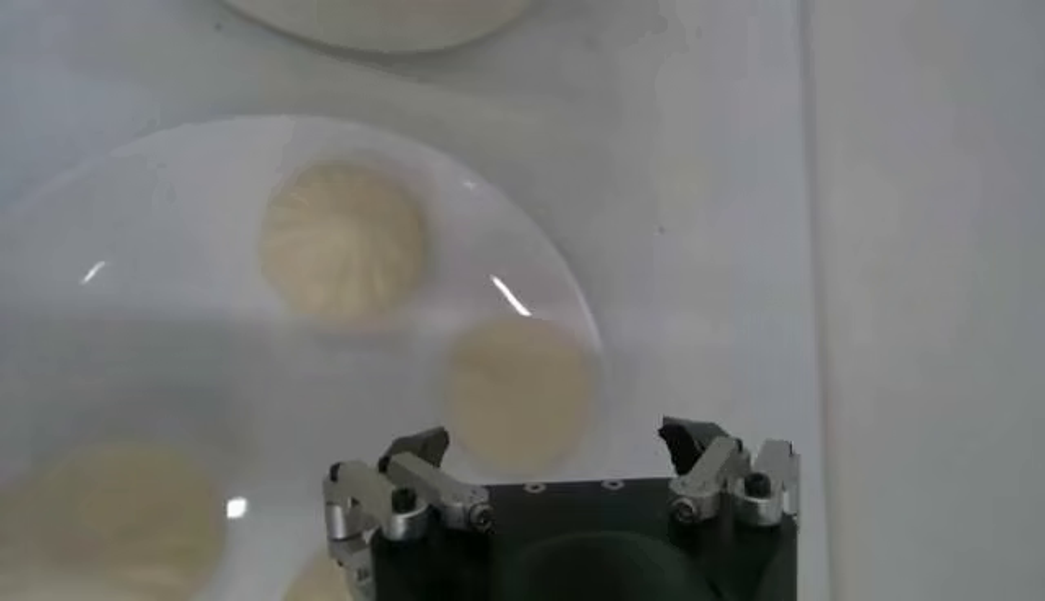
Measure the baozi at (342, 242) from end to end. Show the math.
Physical size ≈ 8.4 cm
Edge pixels: (265, 217), (425, 270)
Size in the image = √((425 - 265)² + (270 - 217)²) = 169 px
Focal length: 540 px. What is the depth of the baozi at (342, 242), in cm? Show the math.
Depth = focal length · physical size / size in the image = 540 · 8.4 / 169 = 26.8 cm
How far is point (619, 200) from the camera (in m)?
0.378
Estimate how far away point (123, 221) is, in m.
0.238
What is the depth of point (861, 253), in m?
0.459
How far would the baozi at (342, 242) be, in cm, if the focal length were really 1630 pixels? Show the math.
Depth = focal length · physical size / size in the image = 1630 · 8.4 / 169 = 81.0 cm
